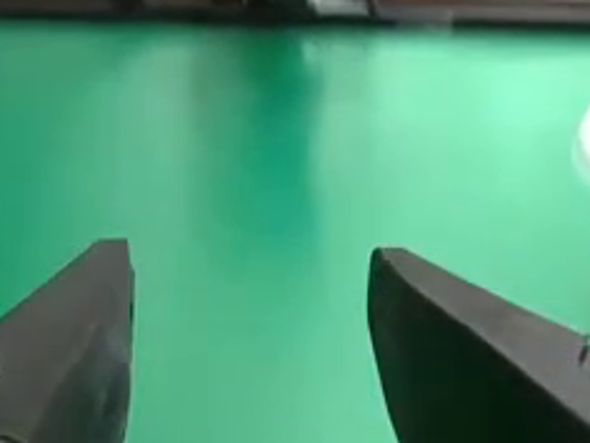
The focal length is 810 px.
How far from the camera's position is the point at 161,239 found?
1.478 ft

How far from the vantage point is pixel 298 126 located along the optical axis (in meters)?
0.587

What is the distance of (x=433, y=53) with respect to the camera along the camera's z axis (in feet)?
2.398

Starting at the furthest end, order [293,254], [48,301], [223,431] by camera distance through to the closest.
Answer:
1. [293,254]
2. [223,431]
3. [48,301]

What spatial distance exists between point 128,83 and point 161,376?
0.340m

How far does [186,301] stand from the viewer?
0.405 metres

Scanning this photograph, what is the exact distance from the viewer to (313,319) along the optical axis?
0.403 meters

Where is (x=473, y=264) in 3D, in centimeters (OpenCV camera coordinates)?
(9.3, 2.1, 45.4)

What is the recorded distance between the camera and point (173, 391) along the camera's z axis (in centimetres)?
35.2

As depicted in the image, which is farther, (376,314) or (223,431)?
(223,431)

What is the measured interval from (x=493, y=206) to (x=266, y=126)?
0.551ft

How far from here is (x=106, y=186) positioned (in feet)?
1.621

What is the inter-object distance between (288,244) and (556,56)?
399 mm

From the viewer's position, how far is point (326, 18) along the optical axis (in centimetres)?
76.8

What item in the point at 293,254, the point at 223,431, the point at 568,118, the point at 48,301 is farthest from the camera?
the point at 568,118

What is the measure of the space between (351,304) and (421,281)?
0.322 metres

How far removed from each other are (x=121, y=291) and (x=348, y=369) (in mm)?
291

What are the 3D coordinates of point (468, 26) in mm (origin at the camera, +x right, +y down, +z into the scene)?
(163, -187, 789)

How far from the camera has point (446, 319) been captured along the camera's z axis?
8.7 cm

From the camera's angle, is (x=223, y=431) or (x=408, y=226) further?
(x=408, y=226)

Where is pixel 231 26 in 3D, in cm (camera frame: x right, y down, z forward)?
(-6.2, -18.7, 76.4)

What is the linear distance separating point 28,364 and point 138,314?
33.0 centimetres

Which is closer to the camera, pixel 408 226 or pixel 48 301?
pixel 48 301
